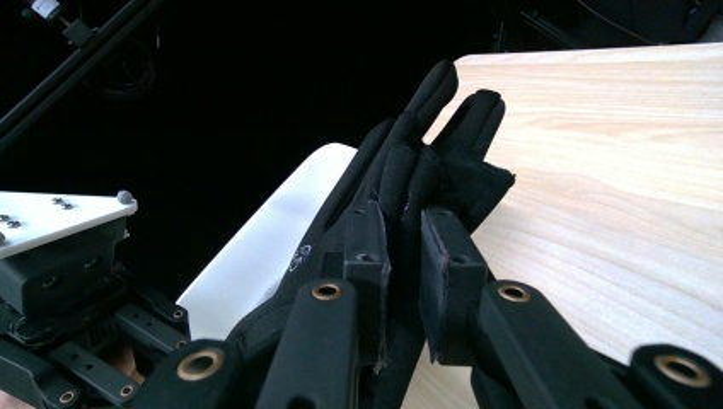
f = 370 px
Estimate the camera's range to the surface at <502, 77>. It's 47.6 centimeters away.
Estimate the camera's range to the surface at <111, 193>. It's 91.1 centimeters away.
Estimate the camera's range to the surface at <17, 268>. It's 16.6 centimeters away.
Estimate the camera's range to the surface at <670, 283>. It's 23.4 centimeters away.
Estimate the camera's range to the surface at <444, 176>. It's 11.1 centimeters away.
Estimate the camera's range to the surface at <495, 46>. It's 136.9 centimeters away.
